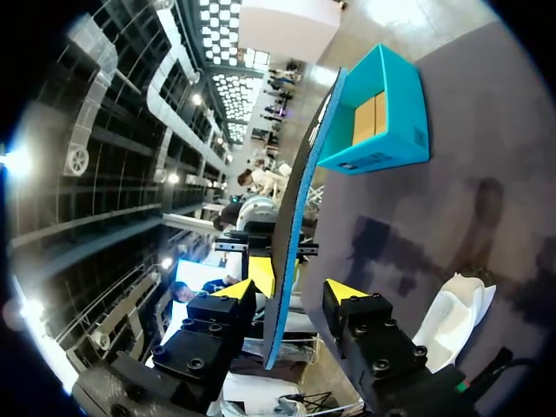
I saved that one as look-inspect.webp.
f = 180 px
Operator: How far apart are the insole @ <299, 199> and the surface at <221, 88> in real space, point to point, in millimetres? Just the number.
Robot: 8468
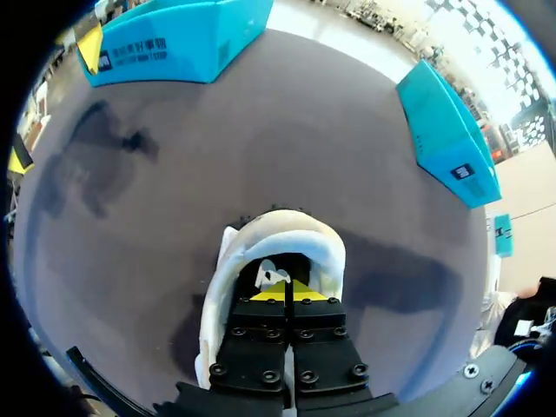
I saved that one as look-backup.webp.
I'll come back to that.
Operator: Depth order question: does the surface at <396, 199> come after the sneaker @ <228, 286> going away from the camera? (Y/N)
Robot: Y
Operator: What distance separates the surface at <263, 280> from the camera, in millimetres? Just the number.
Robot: 106
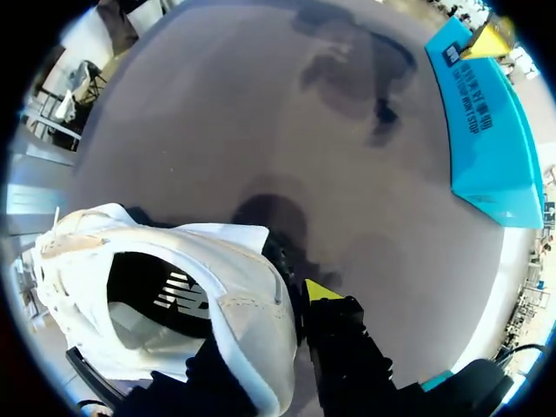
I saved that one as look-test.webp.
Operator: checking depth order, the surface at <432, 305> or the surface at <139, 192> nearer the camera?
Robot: surface at <139, 192>
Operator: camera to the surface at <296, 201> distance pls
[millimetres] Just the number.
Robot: 169
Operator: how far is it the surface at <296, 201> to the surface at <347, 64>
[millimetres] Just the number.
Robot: 200
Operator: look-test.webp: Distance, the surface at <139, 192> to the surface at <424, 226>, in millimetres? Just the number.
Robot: 342
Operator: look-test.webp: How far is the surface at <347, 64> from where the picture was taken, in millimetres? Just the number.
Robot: 174
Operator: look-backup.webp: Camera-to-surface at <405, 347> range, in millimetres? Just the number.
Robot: 211
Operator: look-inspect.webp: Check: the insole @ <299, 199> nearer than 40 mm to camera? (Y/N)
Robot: N
